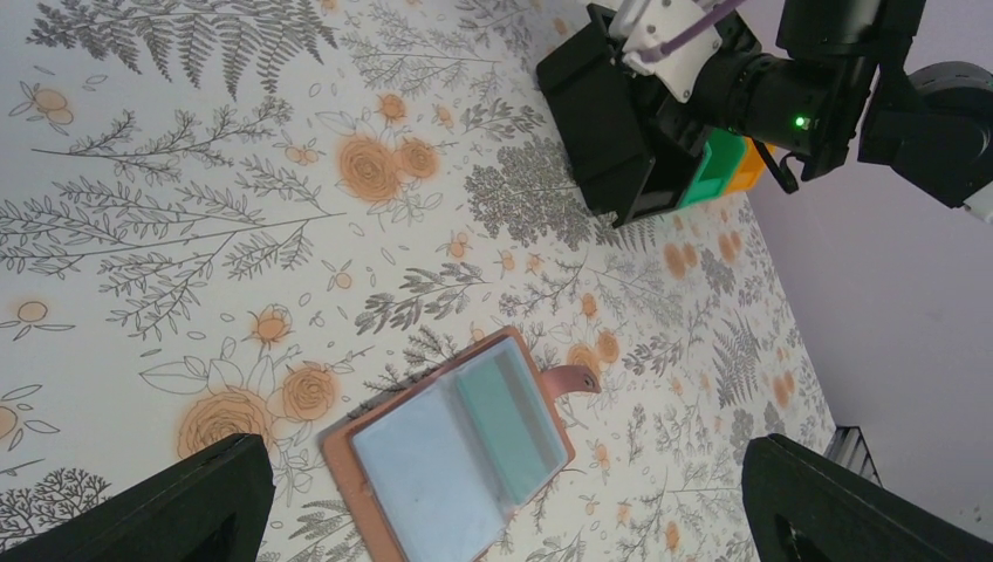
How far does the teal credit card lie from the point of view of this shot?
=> Depth: 32.6 cm.
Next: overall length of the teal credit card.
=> Around 9.3 cm long.
